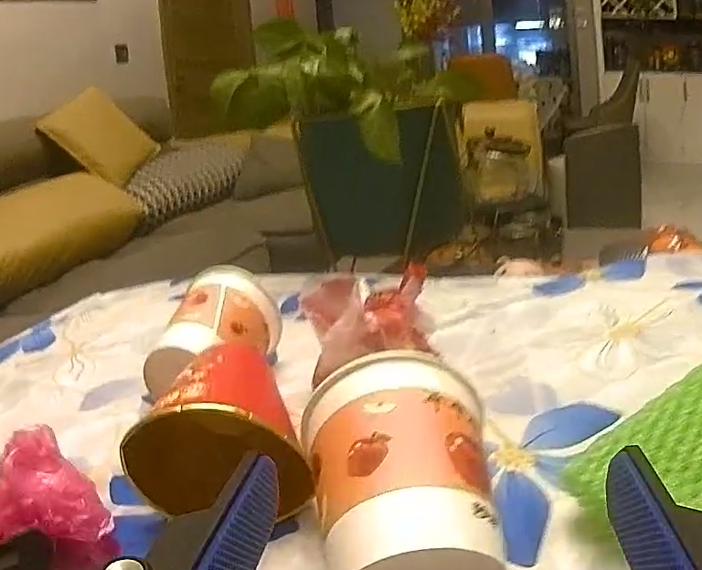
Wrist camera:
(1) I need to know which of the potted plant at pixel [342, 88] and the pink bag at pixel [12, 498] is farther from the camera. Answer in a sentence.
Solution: That's the potted plant.
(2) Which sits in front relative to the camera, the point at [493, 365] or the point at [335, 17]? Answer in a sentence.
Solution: The nearer one is the point at [493, 365].
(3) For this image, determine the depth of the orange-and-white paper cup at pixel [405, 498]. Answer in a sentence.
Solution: That's 148 millimetres.
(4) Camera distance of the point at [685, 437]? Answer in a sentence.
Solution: It's about 165 millimetres away.
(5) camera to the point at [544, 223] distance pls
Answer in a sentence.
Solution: I'd estimate 868 millimetres.
